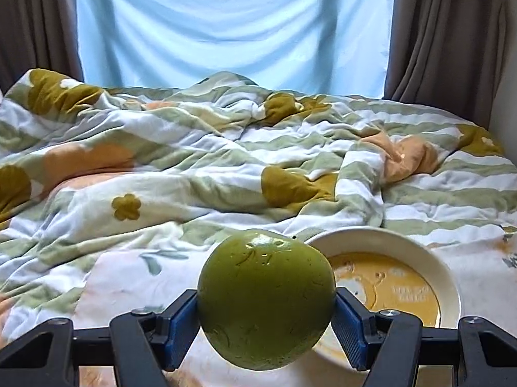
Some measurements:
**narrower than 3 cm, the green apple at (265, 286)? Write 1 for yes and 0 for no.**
0

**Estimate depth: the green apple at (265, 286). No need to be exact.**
12 cm, roughly.

